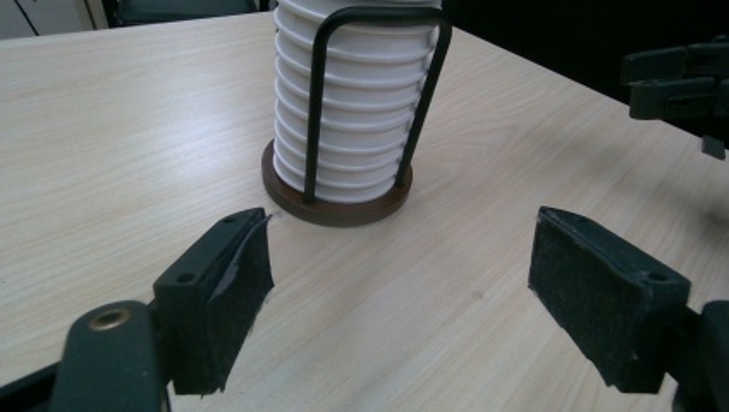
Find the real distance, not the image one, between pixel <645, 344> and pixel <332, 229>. 186 millimeters.
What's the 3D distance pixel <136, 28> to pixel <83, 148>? 225 millimeters.
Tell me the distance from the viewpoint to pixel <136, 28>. 409 millimeters.
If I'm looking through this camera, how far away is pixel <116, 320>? 63 millimeters.
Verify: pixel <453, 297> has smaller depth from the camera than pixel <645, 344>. No.
